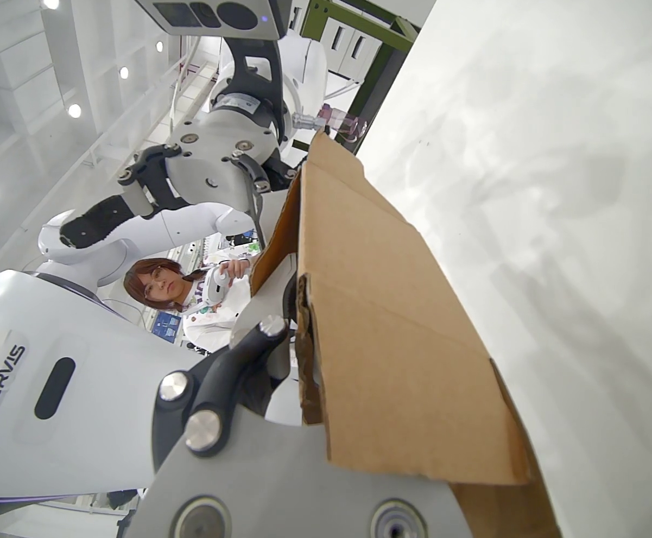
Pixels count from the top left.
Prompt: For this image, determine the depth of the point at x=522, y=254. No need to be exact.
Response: 209mm

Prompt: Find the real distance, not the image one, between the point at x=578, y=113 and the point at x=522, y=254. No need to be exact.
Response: 113mm

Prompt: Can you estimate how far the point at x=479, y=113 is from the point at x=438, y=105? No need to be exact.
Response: 85mm

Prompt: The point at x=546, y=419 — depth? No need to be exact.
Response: 176mm

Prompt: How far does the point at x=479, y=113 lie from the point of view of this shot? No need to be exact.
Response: 264mm

